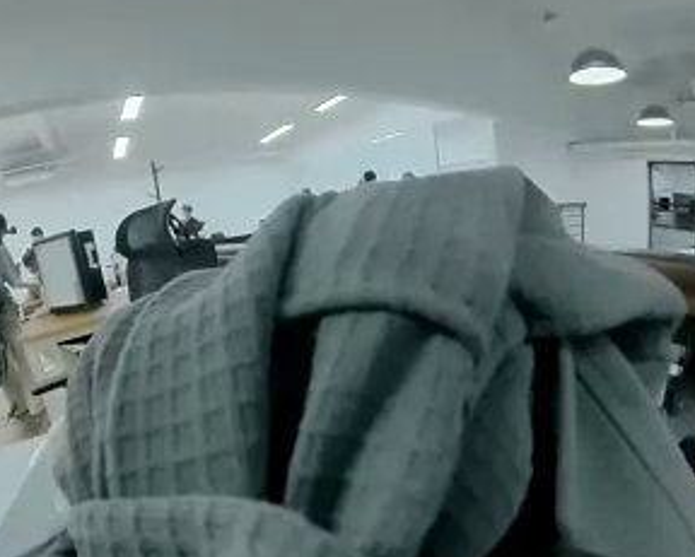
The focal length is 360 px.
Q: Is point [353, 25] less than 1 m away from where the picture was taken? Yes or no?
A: No
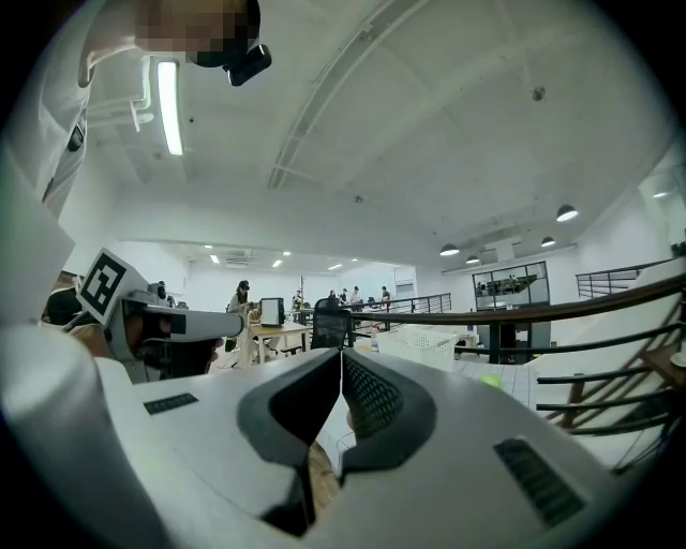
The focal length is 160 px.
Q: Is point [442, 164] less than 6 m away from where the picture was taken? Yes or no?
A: Yes
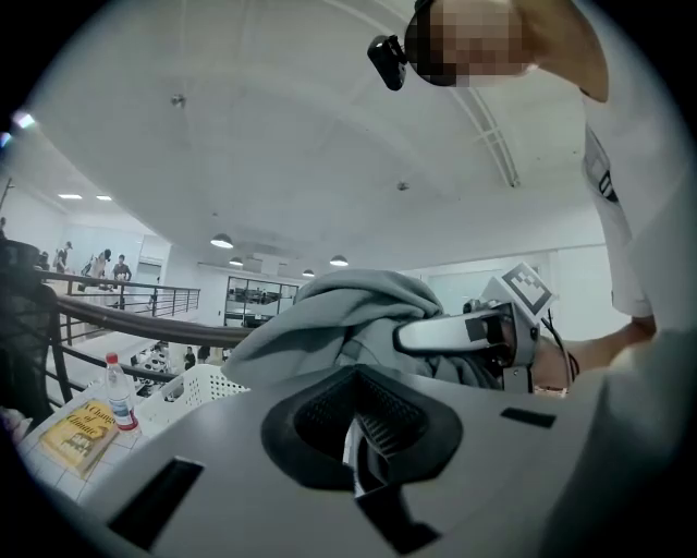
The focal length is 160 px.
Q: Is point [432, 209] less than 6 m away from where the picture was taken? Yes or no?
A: Yes
